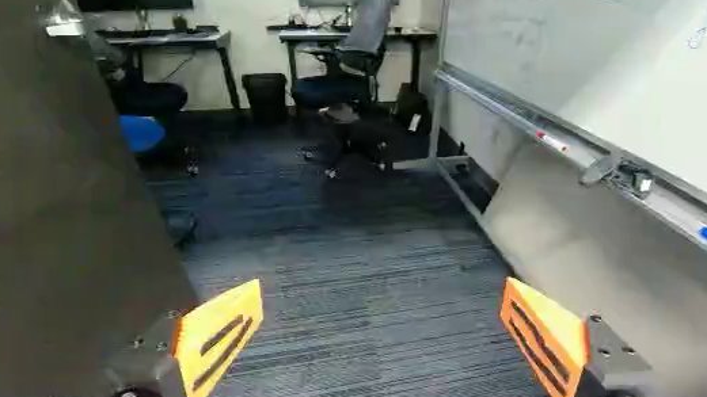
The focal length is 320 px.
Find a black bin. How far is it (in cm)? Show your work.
Position in the image: (265, 95)
Opposite edges: (248, 100), (283, 99)
Apparent size = √((283 − 248)² + (100 − 99)²) = 35 px
Real size ≈ 30.9 cm
Depth = focal length × real size ÷ apparent size = 320 × 30.9 ÷ 35 = 282.5 cm
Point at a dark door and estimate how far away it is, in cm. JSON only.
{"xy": [30, 201], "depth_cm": 51.6}
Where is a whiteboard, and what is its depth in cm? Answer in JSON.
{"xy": [634, 26], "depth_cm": 74.3}
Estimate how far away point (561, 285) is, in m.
1.232
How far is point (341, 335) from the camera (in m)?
1.208
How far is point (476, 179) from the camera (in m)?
2.164
